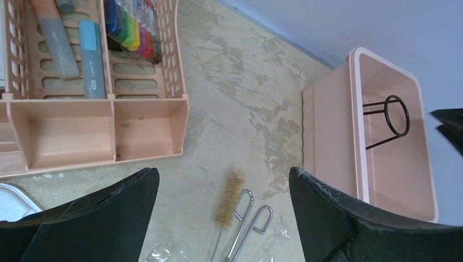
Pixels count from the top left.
* **the bristle brush near (235, 179) axial distance ahead of gripper:** 126 mm
* **sideways move to the bristle brush near (235, 179):** 9 mm right
